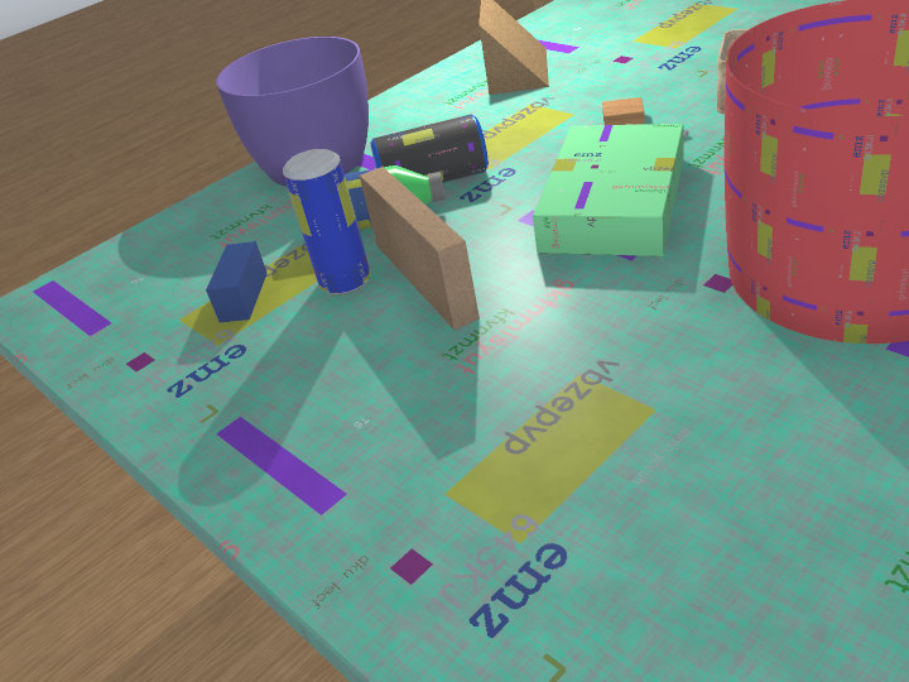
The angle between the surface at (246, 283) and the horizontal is 89°.
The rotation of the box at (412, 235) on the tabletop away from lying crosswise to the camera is 63°.
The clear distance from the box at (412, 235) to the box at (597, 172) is 9.5 cm.
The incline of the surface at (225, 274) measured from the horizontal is 0°.
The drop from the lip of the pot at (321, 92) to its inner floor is 12.5 cm.
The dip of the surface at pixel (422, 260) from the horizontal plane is 90°.
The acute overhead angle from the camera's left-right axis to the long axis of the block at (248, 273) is 87°.
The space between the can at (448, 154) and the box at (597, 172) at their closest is 8.6 cm.
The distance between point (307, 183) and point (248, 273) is 13.0 cm.
